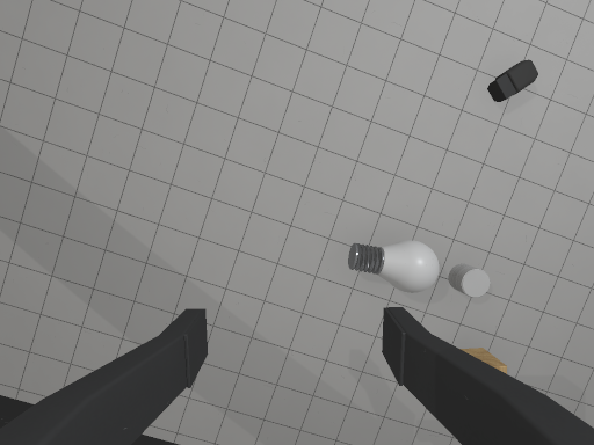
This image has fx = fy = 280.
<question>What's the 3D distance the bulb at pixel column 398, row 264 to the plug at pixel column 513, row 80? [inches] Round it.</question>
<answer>8</answer>
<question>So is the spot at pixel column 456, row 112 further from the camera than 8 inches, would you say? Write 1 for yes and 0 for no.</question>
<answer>1</answer>
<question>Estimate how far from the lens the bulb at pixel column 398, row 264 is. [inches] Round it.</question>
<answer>10</answer>
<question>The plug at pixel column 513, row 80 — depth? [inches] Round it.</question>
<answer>10</answer>
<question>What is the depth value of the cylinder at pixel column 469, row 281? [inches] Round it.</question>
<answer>11</answer>
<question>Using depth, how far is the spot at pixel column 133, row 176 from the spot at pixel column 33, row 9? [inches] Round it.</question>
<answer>7</answer>
